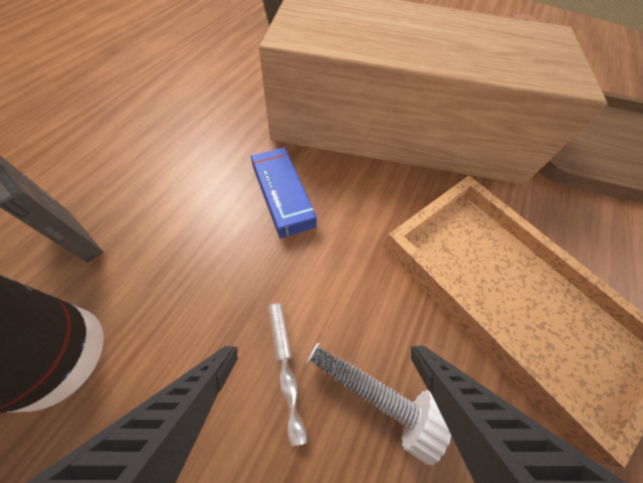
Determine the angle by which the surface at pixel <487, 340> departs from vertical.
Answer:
approximately 1 degree
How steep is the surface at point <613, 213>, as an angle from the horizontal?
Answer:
approximately 0 degrees
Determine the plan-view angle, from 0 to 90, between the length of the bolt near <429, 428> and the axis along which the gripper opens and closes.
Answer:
approximately 30 degrees
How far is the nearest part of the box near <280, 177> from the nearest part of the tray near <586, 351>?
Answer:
approximately 4.9 cm
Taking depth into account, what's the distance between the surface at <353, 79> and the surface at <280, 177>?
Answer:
approximately 8.0 cm
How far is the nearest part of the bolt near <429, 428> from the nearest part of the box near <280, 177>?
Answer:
approximately 7.6 cm
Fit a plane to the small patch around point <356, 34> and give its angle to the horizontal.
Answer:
approximately 0 degrees
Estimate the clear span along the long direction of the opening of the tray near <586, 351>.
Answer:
approximately 14.2 cm
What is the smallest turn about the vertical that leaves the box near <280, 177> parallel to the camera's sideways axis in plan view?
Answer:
approximately 68 degrees
